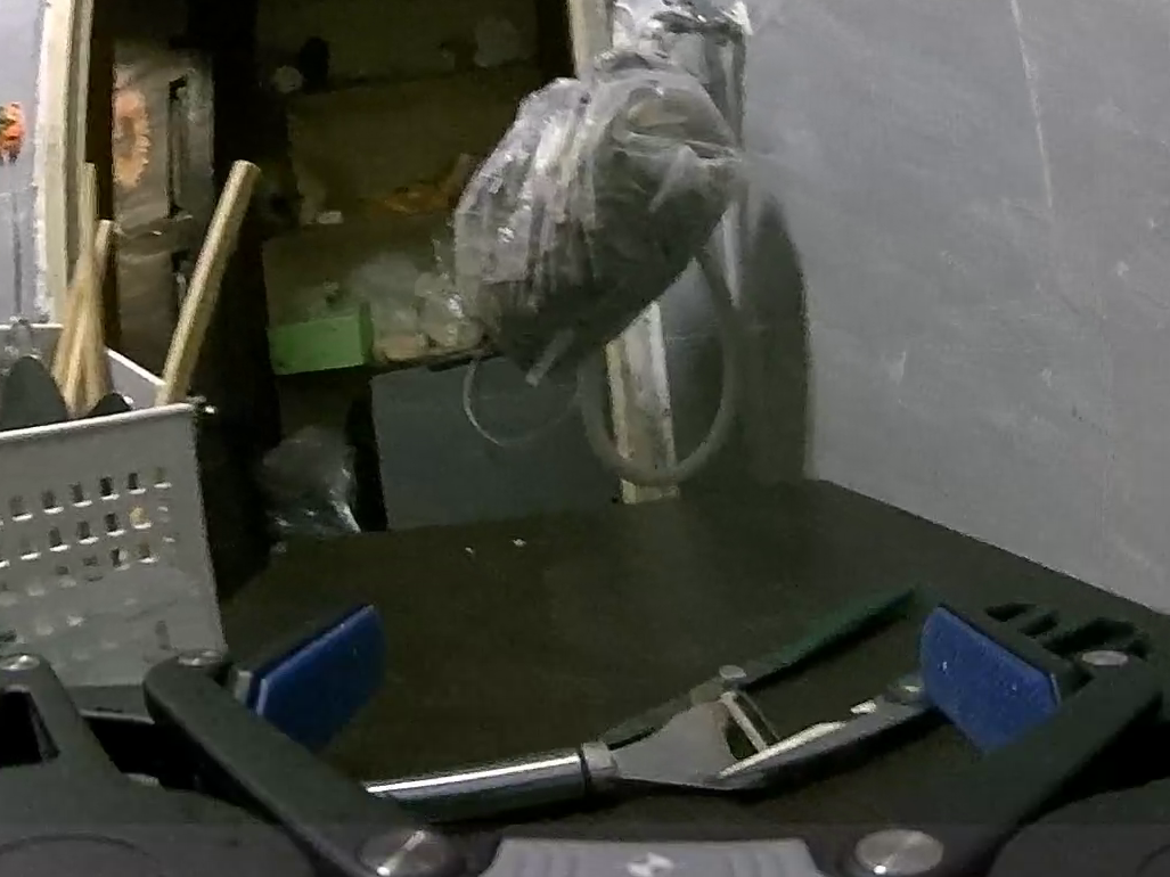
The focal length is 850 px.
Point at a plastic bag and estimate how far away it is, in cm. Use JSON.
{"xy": [597, 218], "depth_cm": 67.6}
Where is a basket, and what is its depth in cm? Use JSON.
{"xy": [16, 525], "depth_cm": 16.4}
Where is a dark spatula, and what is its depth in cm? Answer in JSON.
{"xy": [30, 388], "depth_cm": 20.4}
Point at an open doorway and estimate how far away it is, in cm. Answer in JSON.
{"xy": [346, 70], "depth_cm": 211.7}
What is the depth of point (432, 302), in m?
2.155
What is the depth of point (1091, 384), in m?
0.377
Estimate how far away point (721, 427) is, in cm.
91.0
